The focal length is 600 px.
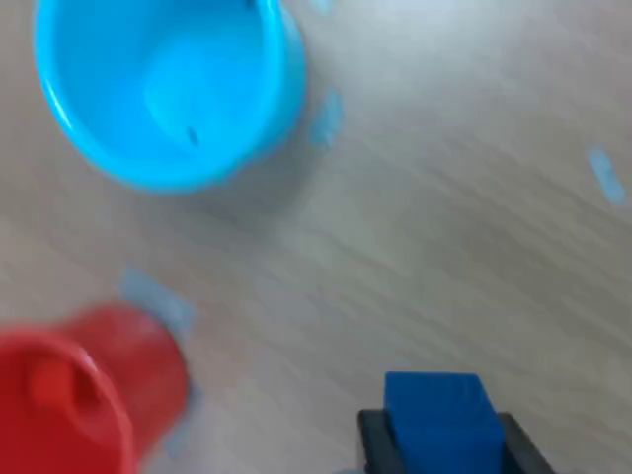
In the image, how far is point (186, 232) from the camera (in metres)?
0.316

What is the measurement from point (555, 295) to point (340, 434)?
128 millimetres

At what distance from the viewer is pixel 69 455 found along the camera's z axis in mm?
318

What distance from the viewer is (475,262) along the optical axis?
285 mm

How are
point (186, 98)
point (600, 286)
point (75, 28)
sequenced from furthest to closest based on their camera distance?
point (186, 98)
point (600, 286)
point (75, 28)

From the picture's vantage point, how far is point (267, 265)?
1.012 ft

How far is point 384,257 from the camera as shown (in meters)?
0.294

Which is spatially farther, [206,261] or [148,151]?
[206,261]

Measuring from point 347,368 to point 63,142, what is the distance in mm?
191

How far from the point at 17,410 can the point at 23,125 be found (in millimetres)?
150

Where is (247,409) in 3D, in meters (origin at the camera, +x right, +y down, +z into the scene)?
(-0.036, 0.091, 0.324)

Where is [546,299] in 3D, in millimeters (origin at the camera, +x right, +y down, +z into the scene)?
(107, 28, 280)

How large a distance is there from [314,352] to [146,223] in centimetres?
11.1

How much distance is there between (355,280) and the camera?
29.9cm

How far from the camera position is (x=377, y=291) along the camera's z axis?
0.298m

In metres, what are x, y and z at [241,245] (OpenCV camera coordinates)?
(-0.038, 0.003, 0.310)

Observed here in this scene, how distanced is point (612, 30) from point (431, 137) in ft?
0.281

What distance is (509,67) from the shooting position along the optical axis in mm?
268

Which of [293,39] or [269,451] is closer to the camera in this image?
[293,39]

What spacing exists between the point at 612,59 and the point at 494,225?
8.5 centimetres

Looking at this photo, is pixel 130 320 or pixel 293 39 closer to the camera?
pixel 293 39

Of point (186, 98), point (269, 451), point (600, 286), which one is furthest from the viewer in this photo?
point (269, 451)

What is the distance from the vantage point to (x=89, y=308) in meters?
0.334
